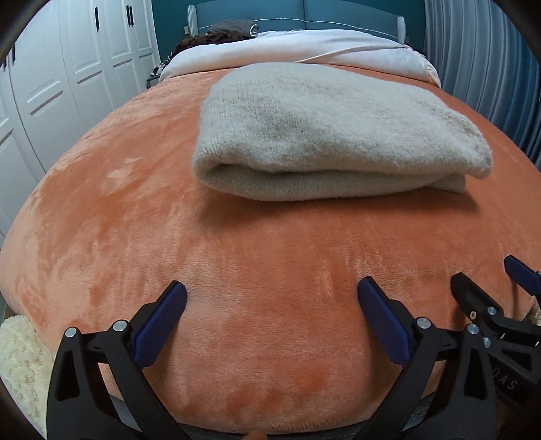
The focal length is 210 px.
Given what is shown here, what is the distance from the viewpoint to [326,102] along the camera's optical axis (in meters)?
0.141

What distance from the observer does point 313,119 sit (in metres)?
0.130

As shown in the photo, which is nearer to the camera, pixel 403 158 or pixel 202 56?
pixel 403 158

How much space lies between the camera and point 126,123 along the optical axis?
31.8 centimetres

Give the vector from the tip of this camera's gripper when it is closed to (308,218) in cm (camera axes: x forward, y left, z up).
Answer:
(1.8, -2.7, 3.6)

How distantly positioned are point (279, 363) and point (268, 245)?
0.245ft

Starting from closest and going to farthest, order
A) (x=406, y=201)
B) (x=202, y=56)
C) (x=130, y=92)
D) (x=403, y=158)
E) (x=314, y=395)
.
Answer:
(x=314, y=395) < (x=403, y=158) < (x=406, y=201) < (x=202, y=56) < (x=130, y=92)

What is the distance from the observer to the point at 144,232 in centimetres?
14.9

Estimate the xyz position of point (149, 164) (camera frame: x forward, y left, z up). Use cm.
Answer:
(21.1, 14.4, 6.7)

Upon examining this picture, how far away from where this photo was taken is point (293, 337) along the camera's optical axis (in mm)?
100

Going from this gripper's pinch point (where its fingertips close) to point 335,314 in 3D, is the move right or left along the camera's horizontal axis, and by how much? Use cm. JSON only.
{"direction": "right", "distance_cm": 3.7}

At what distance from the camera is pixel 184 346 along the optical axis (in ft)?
0.315

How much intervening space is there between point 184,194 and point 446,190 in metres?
0.267

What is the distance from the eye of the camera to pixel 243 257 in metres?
0.132

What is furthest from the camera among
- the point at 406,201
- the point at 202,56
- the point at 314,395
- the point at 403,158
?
the point at 202,56

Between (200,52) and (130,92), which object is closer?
(200,52)

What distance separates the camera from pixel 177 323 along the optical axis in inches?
4.11

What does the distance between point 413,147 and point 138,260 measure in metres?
0.229

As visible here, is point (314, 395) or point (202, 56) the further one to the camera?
point (202, 56)

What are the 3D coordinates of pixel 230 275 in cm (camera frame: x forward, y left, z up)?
(12.5, 2.5, -3.4)

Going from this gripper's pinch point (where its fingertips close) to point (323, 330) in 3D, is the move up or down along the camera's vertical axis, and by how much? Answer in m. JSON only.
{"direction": "down", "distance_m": 0.026}

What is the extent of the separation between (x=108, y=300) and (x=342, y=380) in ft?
0.530

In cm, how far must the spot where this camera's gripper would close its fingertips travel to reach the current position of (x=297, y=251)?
2.3

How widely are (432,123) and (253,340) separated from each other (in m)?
0.226

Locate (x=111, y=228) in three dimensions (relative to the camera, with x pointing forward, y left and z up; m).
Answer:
(0.152, 0.148, -0.007)

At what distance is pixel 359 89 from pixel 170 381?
262 mm

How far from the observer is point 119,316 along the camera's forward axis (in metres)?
0.103
